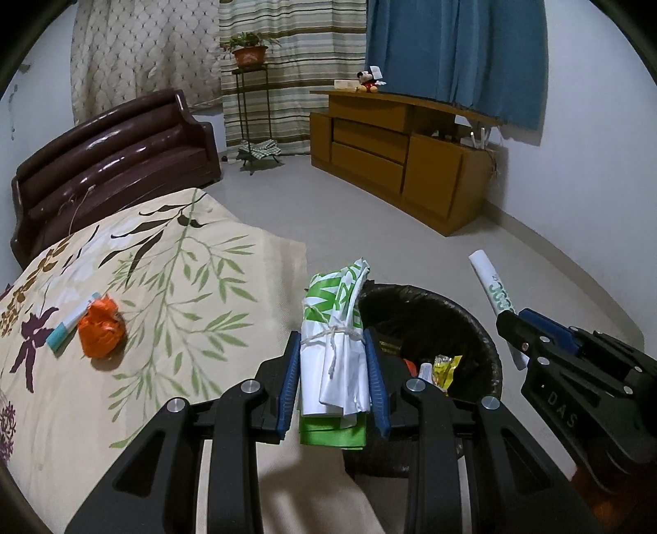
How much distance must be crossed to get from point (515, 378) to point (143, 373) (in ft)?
3.270

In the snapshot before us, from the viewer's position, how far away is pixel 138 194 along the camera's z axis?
1320 mm

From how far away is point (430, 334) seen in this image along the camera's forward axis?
33.7cm

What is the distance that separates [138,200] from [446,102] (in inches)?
87.87

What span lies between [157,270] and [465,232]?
148.7 cm

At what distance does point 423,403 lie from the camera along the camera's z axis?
68 mm

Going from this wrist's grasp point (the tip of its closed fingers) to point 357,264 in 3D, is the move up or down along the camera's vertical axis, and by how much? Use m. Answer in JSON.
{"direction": "up", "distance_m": 0.041}

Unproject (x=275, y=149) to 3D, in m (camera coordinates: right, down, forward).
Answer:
(-0.487, -1.099, 1.947)

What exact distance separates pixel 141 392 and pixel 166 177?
6.244ft

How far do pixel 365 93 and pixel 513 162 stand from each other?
1006mm

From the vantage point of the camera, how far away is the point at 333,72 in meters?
1.672

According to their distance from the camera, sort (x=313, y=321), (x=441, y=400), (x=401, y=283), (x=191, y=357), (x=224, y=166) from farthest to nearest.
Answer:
(x=224, y=166)
(x=401, y=283)
(x=191, y=357)
(x=313, y=321)
(x=441, y=400)

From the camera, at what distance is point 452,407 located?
0.069m

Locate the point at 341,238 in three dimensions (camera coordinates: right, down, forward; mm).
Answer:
(48, -192, 1260)

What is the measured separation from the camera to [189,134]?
165.8cm

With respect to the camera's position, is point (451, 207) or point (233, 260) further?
point (451, 207)

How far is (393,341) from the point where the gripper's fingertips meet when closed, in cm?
24.1

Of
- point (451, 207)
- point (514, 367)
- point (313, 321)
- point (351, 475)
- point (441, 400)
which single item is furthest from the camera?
point (451, 207)

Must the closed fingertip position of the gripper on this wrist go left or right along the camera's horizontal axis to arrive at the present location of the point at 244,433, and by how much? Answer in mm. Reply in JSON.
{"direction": "left", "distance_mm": 24}

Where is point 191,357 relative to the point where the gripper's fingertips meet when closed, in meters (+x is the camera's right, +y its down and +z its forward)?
(-0.095, 0.020, 0.015)

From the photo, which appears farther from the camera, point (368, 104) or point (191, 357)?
point (368, 104)

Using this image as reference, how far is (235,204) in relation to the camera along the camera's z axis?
156.7 centimetres

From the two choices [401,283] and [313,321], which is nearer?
[313,321]

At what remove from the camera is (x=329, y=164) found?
183.4 centimetres

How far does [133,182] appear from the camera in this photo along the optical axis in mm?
1261

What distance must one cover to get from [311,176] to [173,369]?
6.298 feet

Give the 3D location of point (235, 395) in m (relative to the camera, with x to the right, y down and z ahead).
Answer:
(-0.031, 0.039, 0.071)
